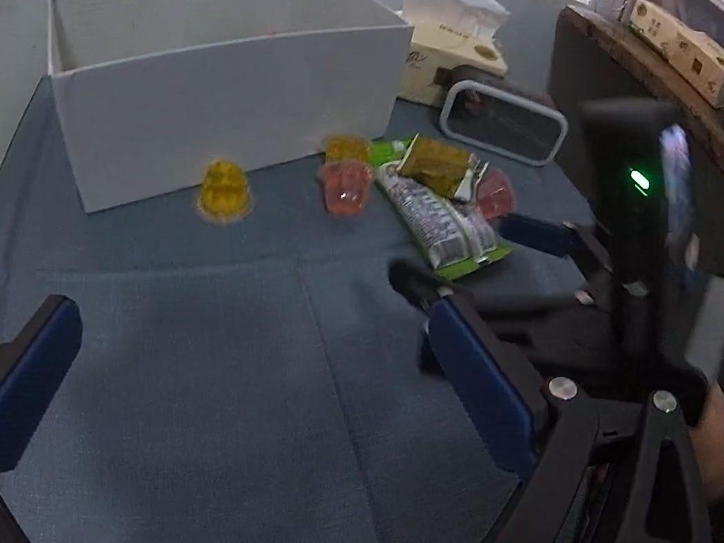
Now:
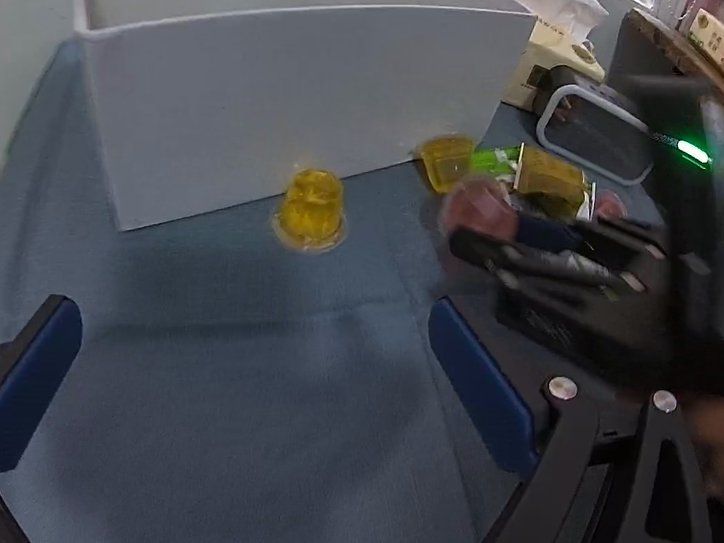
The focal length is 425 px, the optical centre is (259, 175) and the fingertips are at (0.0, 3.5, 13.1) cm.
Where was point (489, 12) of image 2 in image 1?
[373, 29]
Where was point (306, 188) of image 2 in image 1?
[217, 176]
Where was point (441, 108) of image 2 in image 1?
[340, 111]
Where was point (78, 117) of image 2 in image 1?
[56, 137]
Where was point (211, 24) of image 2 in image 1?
[154, 61]
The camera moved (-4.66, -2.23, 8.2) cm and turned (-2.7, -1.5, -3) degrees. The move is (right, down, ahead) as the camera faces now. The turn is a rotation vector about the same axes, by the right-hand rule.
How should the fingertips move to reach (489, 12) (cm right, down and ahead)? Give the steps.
Same point in image 1: (373, 29)
Lens distortion: too large to triangulate
Estimated depth ≈ 21.0 cm
Right of the camera ≈ 13.6 cm
Down from the camera ≈ -9.6 cm
Offset = (right, down, depth) − fingertips = (13.6, -9.6, 21.0) − (0.0, 3.5, 13.1) = (13.6, -13.1, 7.9) cm
Is that point where the fingertips would close? no
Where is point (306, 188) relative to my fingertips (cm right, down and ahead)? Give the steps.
Same point in image 1: (217, 176)
Lens distortion: small
Corrected for the turn = (217, 176) rotated by (2.7, 1.5, 3) degrees = (229, 154)
Disparity in x = 229 − 306 = -77 px
Pixels from centre = 229 − 259 = -30 px
Depth = (focal length × move right − pixels from centre × move ahead) / disparity = (425 × (-4.66) − (-30) × 8.2) / (-77) = (-1980.5 − (-246)) / (-77) = -1734.5 / (-77) = 22.5 cm
Right of the camera = (x − centre x) × depth / focal length = (306 − 259) × 22.5 / 425 = 2.5 cm
Down from the camera = (y − centre y) × depth / focal length = (188 − 175) × 22.5 / 425 = 0.7 cm
Offset = (right, down, depth) − fingertips = (2.5, 0.7, 22.5) − (0.0, 3.5, 13.1) = (2.5, -2.8, 9.4) cm
Is that point where the fingertips would close? no
